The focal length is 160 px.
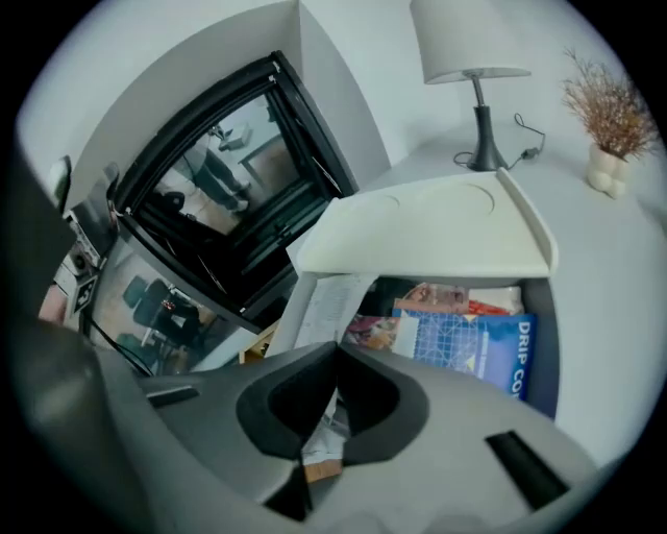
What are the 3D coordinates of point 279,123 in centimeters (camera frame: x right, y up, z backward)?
(-30.2, 77.6, -65.9)

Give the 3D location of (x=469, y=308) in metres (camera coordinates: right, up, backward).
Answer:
(0.118, -0.038, -0.109)

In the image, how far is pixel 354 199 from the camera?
0.723ft

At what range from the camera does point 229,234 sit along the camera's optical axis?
111.0 cm

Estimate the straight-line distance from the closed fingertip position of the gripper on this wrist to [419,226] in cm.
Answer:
12.5

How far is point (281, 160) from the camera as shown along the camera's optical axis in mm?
1035

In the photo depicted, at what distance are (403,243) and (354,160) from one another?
608 millimetres

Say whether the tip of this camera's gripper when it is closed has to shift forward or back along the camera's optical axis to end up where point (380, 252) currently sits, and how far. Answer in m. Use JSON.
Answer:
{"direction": "forward", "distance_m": 0.030}

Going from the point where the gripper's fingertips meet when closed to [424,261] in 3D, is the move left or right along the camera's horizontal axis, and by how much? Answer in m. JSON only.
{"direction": "right", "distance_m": 0.076}

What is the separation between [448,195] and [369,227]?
93 mm

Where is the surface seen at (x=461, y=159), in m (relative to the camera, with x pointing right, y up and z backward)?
(0.319, 0.266, -0.283)

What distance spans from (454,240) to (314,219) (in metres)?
1.00

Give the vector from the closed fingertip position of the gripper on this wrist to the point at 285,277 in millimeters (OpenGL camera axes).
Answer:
(-257, -20, -700)

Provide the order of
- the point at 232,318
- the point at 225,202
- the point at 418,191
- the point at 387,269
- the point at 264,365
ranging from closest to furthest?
the point at 264,365, the point at 387,269, the point at 418,191, the point at 232,318, the point at 225,202

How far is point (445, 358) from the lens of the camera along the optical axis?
0.10 m

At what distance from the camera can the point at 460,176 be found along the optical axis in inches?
5.49

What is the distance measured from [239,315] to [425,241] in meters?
0.93

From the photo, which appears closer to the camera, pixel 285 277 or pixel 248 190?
pixel 285 277

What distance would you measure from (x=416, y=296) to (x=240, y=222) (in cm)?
136.4

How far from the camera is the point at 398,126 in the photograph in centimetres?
37.3

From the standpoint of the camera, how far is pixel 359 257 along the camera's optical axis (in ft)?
0.48

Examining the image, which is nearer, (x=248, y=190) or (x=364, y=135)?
(x=364, y=135)

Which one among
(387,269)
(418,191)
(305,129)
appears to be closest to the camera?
(387,269)

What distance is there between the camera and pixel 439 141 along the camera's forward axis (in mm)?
408

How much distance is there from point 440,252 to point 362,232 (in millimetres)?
84

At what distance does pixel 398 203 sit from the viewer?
0.545 ft

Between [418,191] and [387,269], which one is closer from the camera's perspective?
[387,269]
